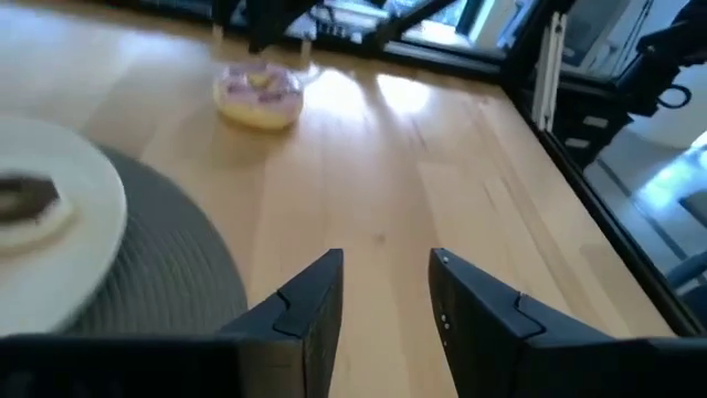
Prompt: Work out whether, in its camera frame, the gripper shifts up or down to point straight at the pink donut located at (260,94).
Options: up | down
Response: up

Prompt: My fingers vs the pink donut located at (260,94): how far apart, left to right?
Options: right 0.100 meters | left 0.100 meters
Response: left 0.100 meters

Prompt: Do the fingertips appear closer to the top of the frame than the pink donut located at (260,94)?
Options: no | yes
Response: no

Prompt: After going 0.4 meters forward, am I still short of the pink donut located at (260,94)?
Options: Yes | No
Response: No

